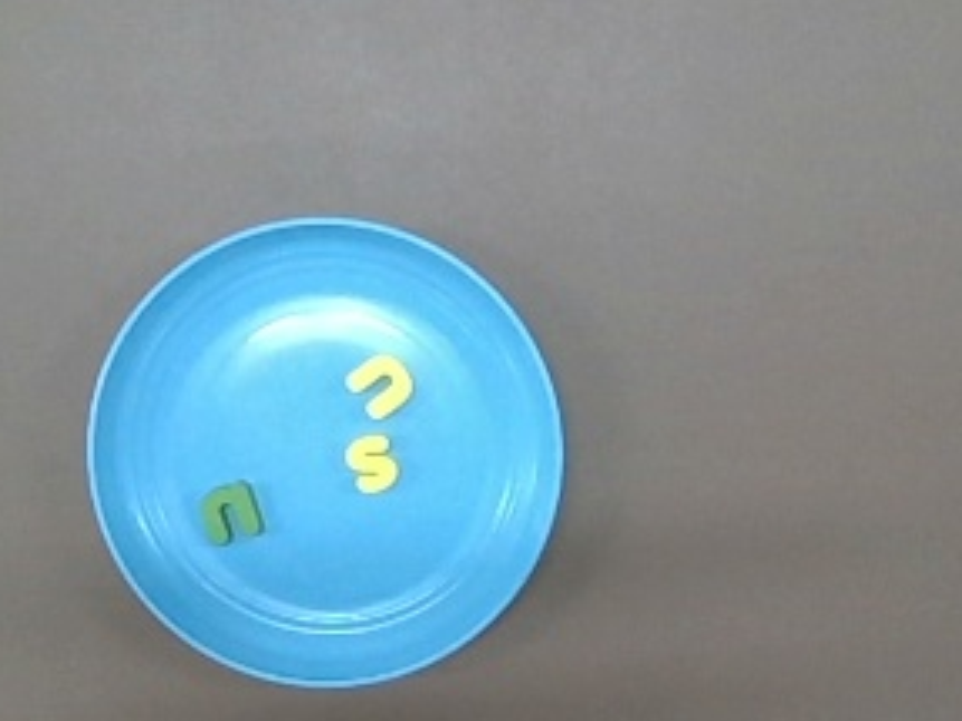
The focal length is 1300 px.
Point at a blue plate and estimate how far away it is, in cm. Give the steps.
Location: (330, 424)
Opposite edges: (92, 452), (561, 452)
Apparent size = 561 - 92 = 469 px
Actual size ~ 19.6 cm
Distance = focal length * actual size / apparent size = 1300 * 19.6 / 469 = 54.3 cm
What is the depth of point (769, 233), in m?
0.560
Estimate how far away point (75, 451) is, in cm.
56.3
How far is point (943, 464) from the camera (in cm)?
57.5
